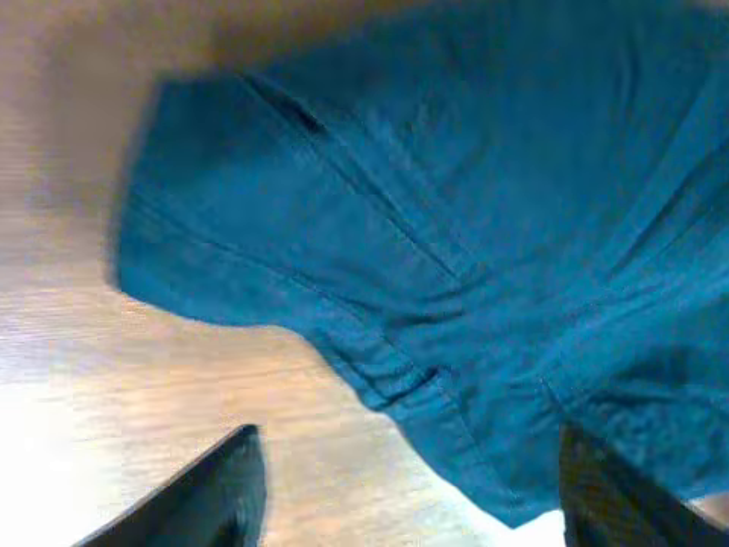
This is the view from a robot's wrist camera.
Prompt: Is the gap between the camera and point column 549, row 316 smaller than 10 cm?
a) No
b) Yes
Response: a) No

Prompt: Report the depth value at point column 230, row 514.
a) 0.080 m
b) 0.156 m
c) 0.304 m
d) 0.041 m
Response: a) 0.080 m

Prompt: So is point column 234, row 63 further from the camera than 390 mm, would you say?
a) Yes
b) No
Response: b) No

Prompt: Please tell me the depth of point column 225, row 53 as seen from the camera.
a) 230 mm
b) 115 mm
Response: a) 230 mm

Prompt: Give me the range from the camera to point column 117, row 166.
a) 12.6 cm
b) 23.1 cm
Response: b) 23.1 cm

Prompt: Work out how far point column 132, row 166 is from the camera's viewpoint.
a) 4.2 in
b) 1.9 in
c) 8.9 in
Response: c) 8.9 in

